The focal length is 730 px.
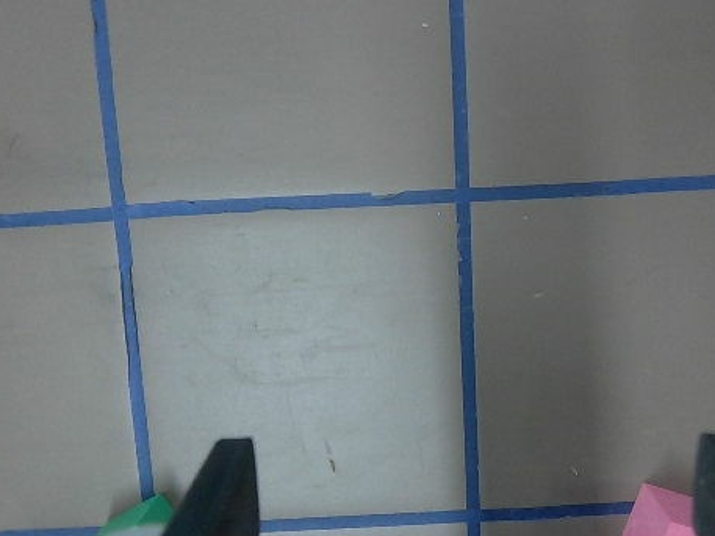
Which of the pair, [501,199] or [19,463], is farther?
[19,463]

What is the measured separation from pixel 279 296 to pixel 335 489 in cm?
15.0

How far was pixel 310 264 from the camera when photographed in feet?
1.710

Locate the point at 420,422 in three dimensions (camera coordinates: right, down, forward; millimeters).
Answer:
(46, 113, 531)

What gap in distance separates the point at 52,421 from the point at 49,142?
0.200m

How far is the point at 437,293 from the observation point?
0.517 metres

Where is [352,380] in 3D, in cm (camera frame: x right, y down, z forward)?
(-0.3, 8.1, 53.1)

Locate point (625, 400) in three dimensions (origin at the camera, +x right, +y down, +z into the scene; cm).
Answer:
(19.4, 9.7, 51.7)

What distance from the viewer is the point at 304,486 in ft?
1.786

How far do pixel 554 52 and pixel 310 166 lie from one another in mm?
184

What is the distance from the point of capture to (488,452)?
0.530 meters

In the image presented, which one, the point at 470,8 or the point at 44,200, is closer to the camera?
the point at 470,8

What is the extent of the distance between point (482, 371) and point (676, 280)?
152 mm

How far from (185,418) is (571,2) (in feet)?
1.307

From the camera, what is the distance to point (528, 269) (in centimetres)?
51.0

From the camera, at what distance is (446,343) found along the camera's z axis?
0.522 meters

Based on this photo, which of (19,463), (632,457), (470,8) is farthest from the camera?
(19,463)

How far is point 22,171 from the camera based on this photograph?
527 millimetres

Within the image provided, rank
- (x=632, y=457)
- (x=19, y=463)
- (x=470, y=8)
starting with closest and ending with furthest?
1. (x=470, y=8)
2. (x=632, y=457)
3. (x=19, y=463)

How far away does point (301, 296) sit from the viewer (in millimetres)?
525

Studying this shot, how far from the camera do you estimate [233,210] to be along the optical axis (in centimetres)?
52.0

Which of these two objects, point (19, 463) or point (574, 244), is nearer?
point (574, 244)

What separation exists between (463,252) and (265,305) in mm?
146
